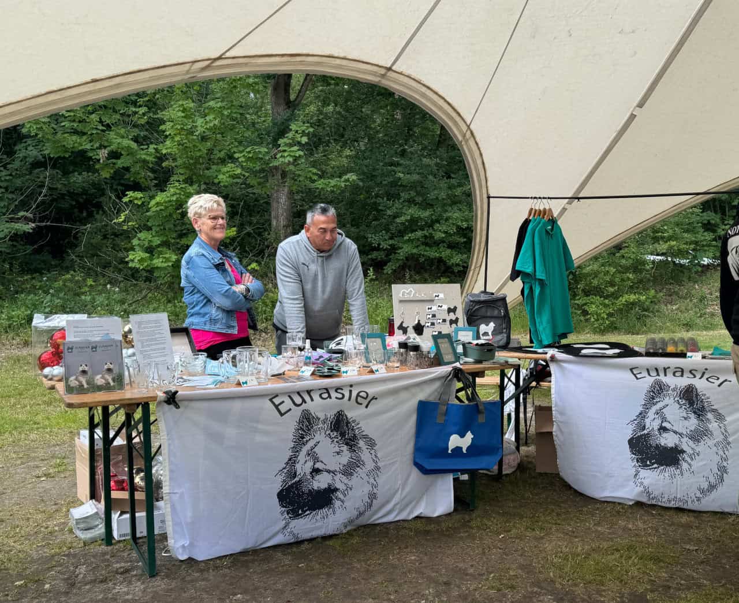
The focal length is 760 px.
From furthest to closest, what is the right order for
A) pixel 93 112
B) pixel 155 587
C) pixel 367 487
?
pixel 93 112 > pixel 367 487 > pixel 155 587

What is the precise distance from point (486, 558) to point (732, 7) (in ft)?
12.4

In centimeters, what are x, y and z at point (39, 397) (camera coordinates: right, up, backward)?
(-306, -89, -703)

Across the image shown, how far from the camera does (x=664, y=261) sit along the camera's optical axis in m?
16.6

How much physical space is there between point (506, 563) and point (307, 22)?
2907 millimetres

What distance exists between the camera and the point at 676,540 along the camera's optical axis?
3.61m

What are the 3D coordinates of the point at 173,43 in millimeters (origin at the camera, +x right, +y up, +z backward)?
(-947, 1246, -3668)

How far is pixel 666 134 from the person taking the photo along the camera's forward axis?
582 centimetres

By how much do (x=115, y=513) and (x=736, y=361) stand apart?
2.93 metres

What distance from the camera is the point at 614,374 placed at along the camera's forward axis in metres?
4.11

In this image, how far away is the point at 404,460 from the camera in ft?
12.2

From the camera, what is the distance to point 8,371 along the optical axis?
845cm

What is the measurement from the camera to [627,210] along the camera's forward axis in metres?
6.64

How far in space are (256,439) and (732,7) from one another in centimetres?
401

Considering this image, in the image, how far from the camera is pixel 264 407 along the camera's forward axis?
3332 millimetres

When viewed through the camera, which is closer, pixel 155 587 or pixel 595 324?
pixel 155 587

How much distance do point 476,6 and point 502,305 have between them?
1.85 meters

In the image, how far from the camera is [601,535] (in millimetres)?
3676

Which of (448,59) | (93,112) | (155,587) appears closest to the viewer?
(155,587)

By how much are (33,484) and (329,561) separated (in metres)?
2.18

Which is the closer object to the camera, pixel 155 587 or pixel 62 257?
pixel 155 587

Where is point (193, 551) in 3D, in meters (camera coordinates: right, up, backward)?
(-0.75, -1.07, -3.25)

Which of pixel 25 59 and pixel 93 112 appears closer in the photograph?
pixel 25 59
